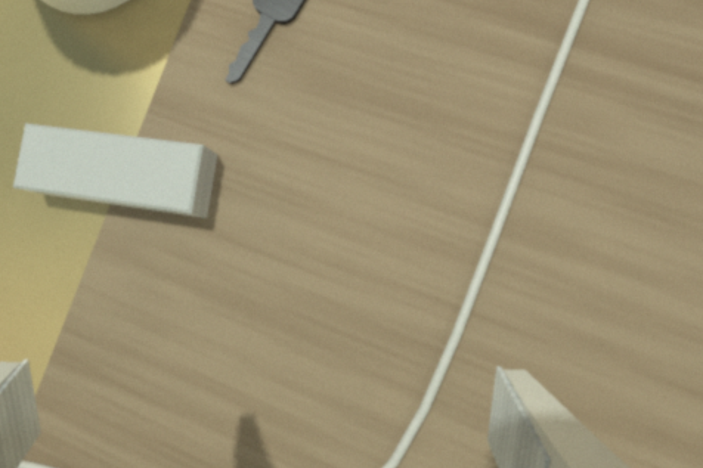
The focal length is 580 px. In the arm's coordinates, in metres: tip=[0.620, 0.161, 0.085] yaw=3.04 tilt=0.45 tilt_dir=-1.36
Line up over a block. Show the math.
Block: pixel (117, 169)
Spot straight below the gripper: (325, 342)
Gap right in the picture ≈ -0.076 m
Gap up in the picture ≈ 0.064 m
Picture right, in the arm's axes = (cos(yaw), sin(yaw)) = (cos(3.04), sin(3.04)) = (-0.995, 0.101)
Picture up, in the arm's axes = (-sin(yaw), cos(yaw)) = (-0.101, -0.995)
Move = gap right × picture right + gap up × picture up = -0.076 × (-0.995, 0.101) + 0.064 × (-0.101, -0.995) = (0.069, -0.071) m
Goal = tip + move = (0.620, 0.161) + (0.069, -0.071) = (0.689, 0.090) m
Distance to move = √(0.069² + (-0.071)²) = 0.099 m
Already lined up (within 0.02 m)? 0.099 ≥ 0.02, so no
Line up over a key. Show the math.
Key: pixel (271, 12)
Spot straight below the gripper: (325, 342)
Gap right in the picture ≈ -0.022 m
Gap up in the picture ≈ 0.127 m
Picture right, in the arm's axes = (cos(yaw), sin(yaw)) = (cos(3.04), sin(3.04)) = (-0.995, 0.101)
Picture up, in the arm's axes = (-sin(yaw), cos(yaw)) = (-0.101, -0.995)
Move = gap right × picture right + gap up × picture up = -0.022 × (-0.995, 0.101) + 0.127 × (-0.101, -0.995) = (0.009, -0.129) m
Goal = tip + move = (0.620, 0.161) + (0.009, -0.129) = (0.629, 0.032) m
Distance to move = √(0.009² + (-0.129)²) = 0.129 m
Already lined up (within 0.02 m)? 0.129 ≥ 0.02, so no
